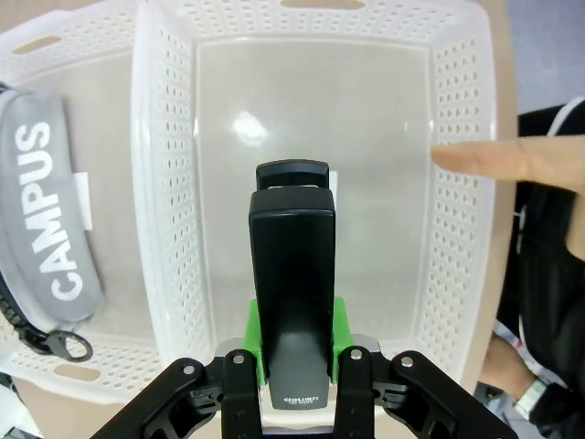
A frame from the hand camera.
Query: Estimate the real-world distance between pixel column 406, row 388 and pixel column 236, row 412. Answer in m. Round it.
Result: Best guess: 0.05 metres.
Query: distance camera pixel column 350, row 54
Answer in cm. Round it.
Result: Its depth is about 23 centimetres.
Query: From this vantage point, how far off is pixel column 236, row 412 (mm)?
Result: Around 81 millimetres.
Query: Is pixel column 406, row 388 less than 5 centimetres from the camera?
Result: No
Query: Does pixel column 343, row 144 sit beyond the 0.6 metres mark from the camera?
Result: No
